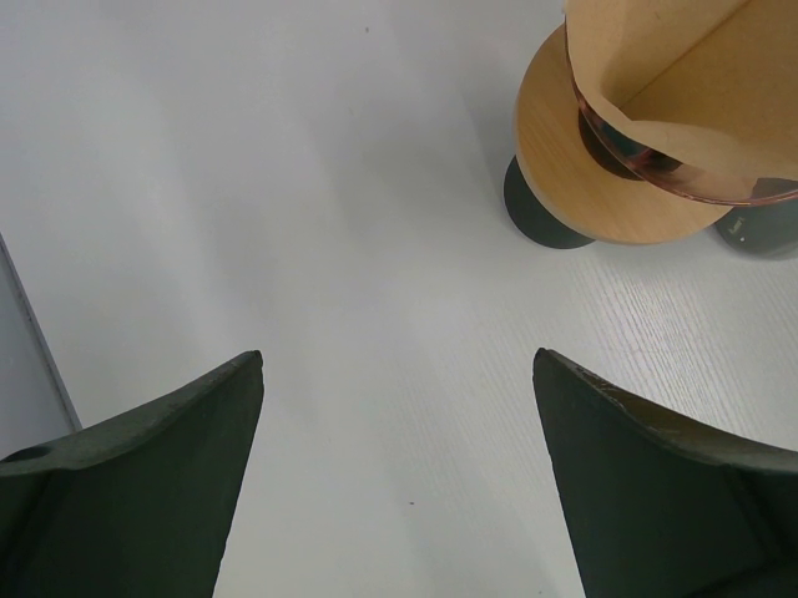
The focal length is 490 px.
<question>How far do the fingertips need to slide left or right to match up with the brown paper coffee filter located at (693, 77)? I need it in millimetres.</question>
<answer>Just about 129 millimetres right.</answer>
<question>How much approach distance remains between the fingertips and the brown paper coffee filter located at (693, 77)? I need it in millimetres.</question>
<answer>Looks like 128 millimetres.</answer>
